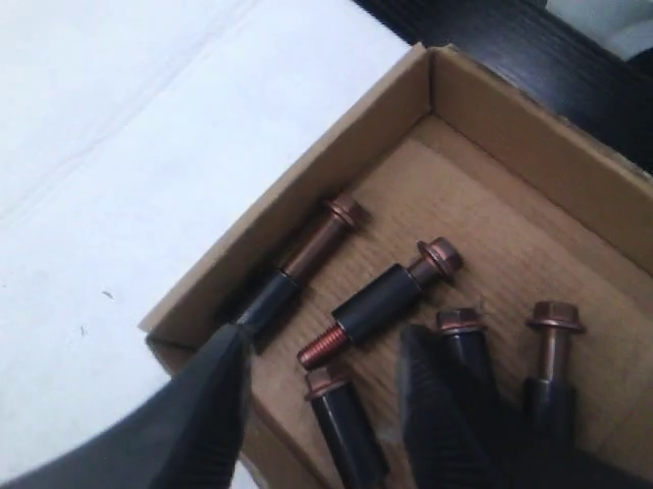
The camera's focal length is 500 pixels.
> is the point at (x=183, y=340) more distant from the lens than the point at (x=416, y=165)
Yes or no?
no
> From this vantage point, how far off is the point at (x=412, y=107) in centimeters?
21.3 centimeters
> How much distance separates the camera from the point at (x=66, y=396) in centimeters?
20.9 centimeters
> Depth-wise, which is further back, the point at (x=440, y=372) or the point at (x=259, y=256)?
the point at (x=259, y=256)
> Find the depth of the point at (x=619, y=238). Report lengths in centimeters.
19.6 centimeters
